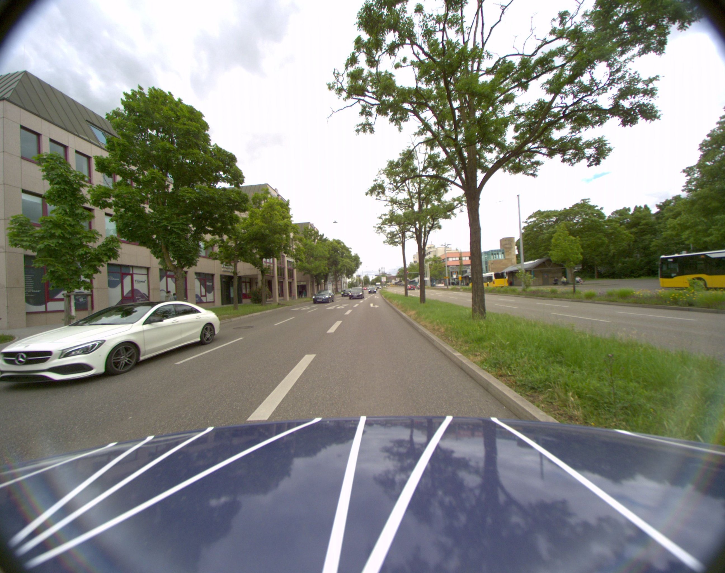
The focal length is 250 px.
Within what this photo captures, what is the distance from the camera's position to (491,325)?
8066 mm

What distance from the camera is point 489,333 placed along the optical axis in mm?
6852

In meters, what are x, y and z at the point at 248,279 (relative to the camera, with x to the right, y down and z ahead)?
(-15.35, -1.37, 33.77)

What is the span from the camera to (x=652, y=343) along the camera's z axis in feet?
21.0

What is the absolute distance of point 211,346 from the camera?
26.3 feet

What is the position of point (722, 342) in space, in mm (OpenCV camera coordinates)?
(8797, 1305, 6247)

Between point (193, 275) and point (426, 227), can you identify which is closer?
point (426, 227)

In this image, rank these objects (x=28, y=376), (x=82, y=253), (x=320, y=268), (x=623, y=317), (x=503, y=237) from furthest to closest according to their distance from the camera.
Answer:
(x=503, y=237) > (x=320, y=268) > (x=623, y=317) > (x=82, y=253) > (x=28, y=376)

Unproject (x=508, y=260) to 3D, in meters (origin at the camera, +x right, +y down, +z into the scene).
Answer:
(35.14, -7.09, 61.84)

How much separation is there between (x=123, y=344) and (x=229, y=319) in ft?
30.2

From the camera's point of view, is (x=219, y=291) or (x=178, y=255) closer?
(x=178, y=255)

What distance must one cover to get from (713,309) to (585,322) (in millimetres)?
6867

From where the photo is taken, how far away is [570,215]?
36.4 m

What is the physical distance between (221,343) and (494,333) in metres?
8.42

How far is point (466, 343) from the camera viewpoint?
20.0 ft

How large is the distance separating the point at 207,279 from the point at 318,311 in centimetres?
1487

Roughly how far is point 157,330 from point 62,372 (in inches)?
67.5

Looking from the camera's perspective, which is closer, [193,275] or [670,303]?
[670,303]

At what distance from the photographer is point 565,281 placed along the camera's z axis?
3776cm

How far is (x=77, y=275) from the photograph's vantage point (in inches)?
319

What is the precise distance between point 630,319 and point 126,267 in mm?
28771

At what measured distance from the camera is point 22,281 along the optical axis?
1251 cm

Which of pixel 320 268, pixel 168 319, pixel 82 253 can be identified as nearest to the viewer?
pixel 168 319
